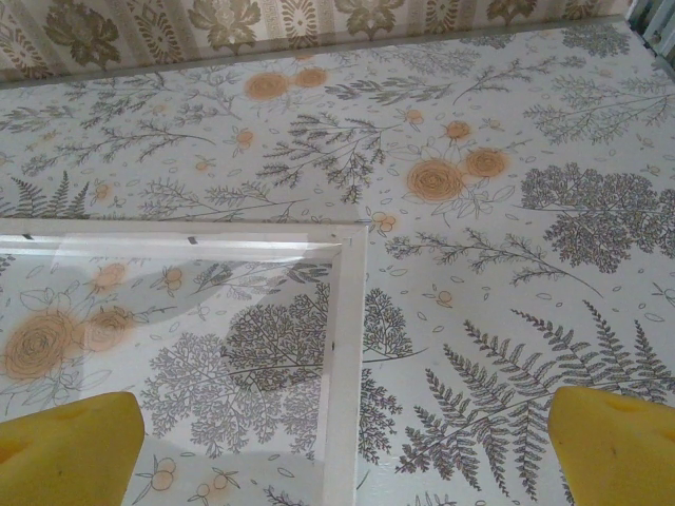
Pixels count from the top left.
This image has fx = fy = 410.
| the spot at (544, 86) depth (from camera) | 34.5 cm |
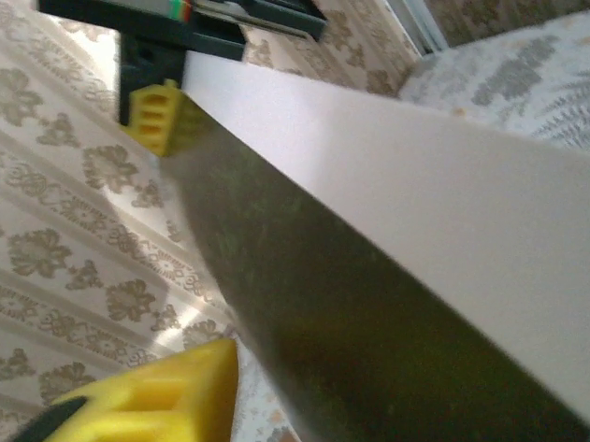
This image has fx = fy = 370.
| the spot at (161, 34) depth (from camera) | 13.0 cm |
